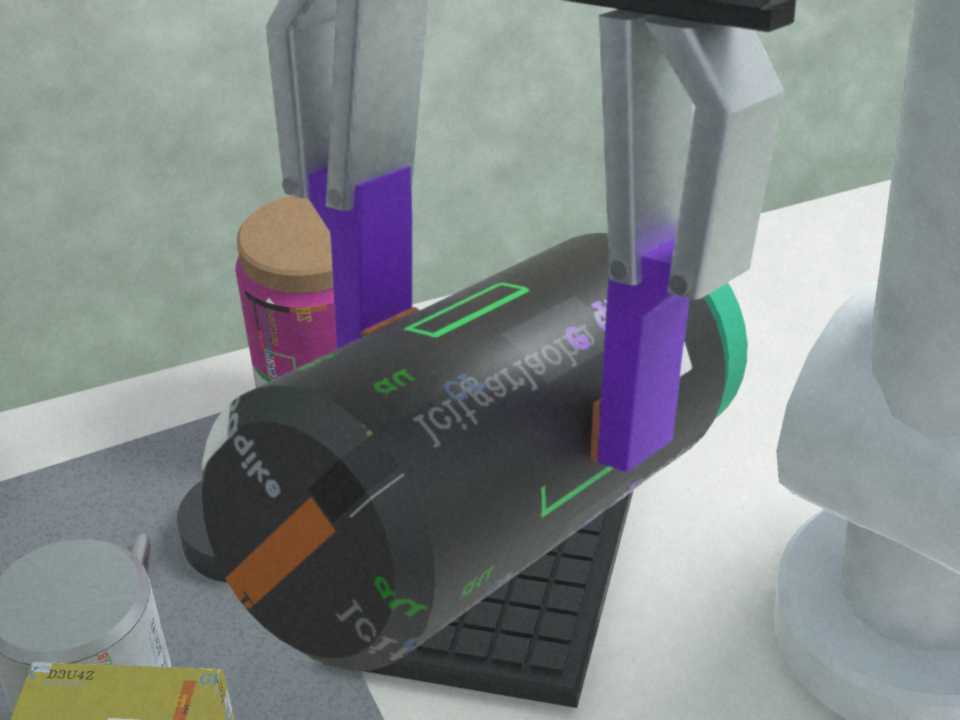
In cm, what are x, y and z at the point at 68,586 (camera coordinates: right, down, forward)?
(-18.2, 10.0, 72.6)

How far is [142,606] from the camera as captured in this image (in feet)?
2.36

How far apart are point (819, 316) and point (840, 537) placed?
0.23m

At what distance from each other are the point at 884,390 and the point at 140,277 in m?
0.75

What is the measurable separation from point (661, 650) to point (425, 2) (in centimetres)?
49.6

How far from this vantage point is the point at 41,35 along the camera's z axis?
115.3 centimetres

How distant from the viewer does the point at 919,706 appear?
753 mm

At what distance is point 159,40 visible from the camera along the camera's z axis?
1.19 meters

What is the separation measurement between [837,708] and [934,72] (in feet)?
1.07

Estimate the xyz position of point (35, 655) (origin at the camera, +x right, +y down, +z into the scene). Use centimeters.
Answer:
(-18.9, 12.5, 69.7)

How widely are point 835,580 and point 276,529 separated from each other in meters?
0.51

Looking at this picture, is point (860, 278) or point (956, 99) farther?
point (860, 278)

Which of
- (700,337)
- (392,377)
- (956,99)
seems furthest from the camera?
(956,99)

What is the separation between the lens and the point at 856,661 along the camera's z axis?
76.9cm

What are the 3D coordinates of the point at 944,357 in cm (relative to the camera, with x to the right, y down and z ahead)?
(18.8, -0.1, 66.4)

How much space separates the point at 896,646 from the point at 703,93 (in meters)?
0.50

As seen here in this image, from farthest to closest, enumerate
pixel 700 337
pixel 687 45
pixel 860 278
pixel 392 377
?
pixel 860 278, pixel 700 337, pixel 392 377, pixel 687 45

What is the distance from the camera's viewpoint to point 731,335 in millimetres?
442

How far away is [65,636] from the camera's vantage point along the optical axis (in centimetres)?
70.3

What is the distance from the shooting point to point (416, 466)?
1.117 feet

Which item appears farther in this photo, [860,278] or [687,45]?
[860,278]

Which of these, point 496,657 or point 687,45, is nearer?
point 687,45

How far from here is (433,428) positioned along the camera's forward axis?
0.35m
